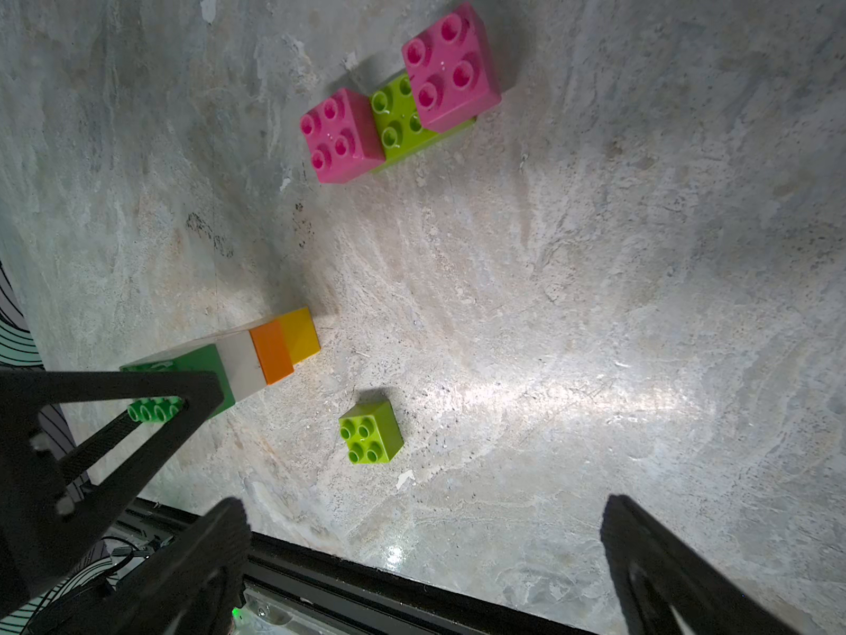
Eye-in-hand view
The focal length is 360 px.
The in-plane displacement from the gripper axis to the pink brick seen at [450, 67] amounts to 0.4 inches to the right and 4.2 inches up.
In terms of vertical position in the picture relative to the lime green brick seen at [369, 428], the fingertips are further down.
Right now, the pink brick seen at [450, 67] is 5.9 inches from the gripper tips.
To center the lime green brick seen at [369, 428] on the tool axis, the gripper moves 1.3 inches to the left and 2.9 inches down.
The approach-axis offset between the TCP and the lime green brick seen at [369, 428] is 4.2 inches.
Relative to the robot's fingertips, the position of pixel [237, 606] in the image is lower.
